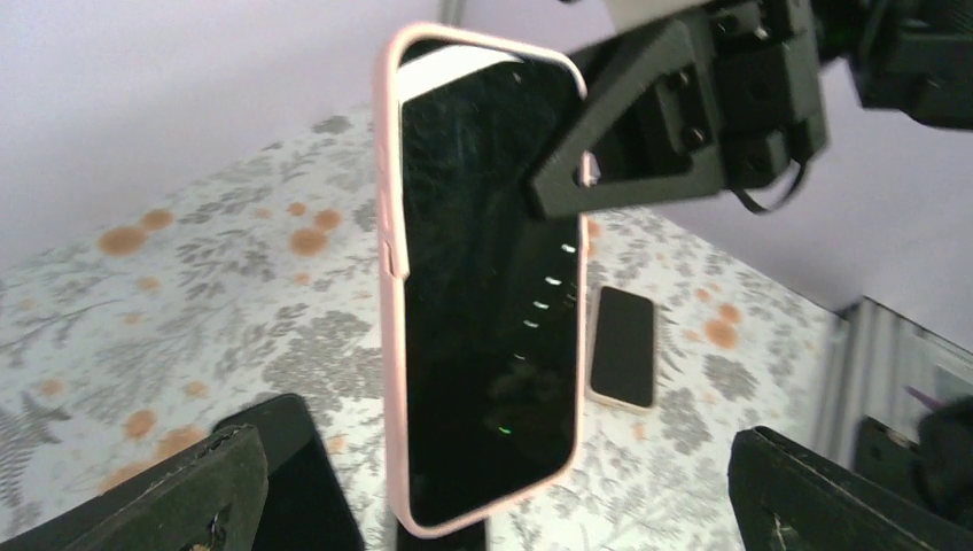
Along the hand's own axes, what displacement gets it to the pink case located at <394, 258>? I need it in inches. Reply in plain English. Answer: Estimate: 1.1in left, 0.7in up and 2.1in forward.
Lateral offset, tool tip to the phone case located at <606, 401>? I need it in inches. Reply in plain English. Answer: 4.3in right to line up with the phone case located at <606, 401>.
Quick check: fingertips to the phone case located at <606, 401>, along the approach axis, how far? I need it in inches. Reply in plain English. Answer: 12.6in from the fingertips.
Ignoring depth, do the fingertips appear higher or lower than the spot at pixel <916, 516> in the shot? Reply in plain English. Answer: In the shot, the fingertips appear higher than the spot at pixel <916, 516>.
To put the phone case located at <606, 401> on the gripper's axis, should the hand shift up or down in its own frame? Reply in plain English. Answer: To aim directly at the phone case located at <606, 401>, the end effector must shift, in its own frame, down.
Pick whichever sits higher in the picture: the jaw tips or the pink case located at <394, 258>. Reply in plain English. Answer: In the picture, the pink case located at <394, 258> appears higher than the jaw tips.
